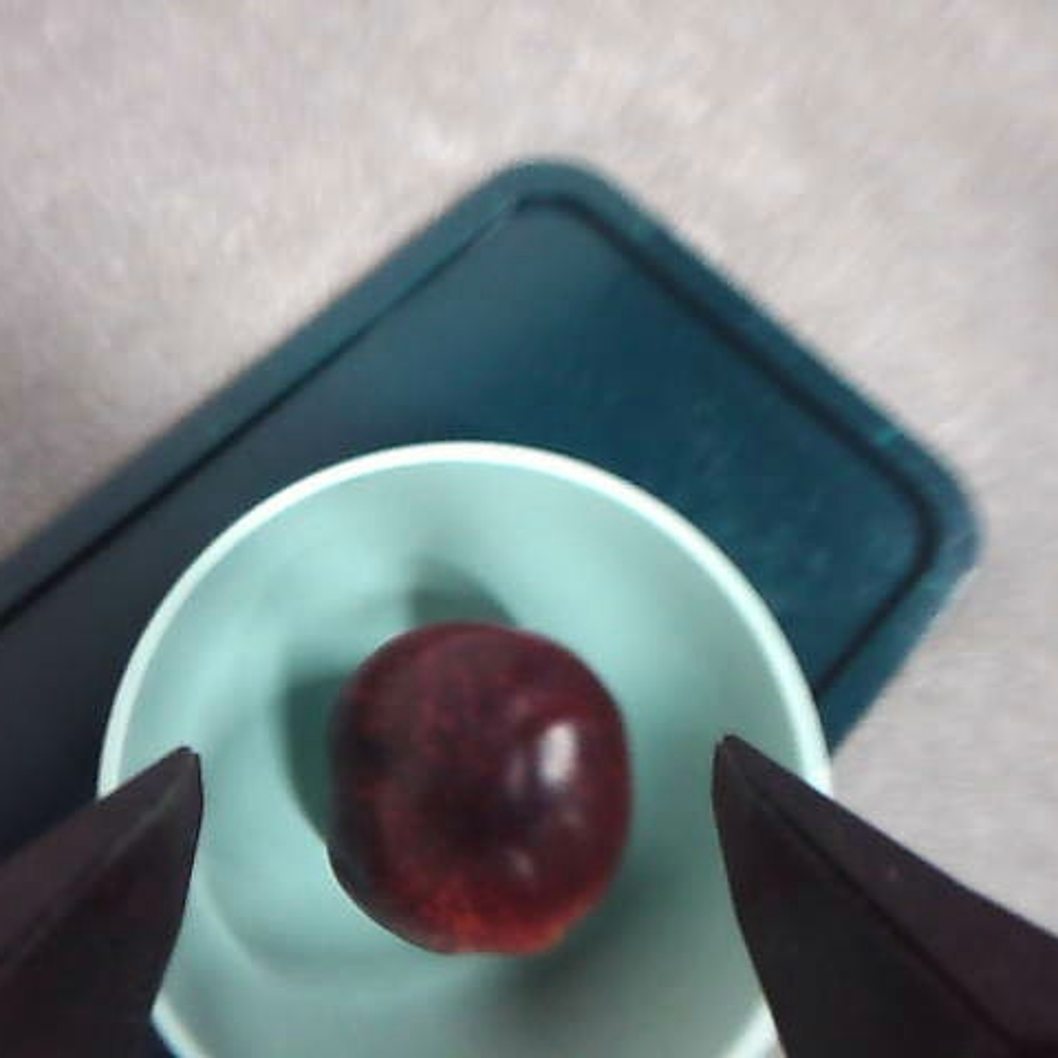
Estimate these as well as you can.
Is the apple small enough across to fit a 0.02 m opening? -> no
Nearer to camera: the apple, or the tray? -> the apple
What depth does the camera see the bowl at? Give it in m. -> 0.212 m
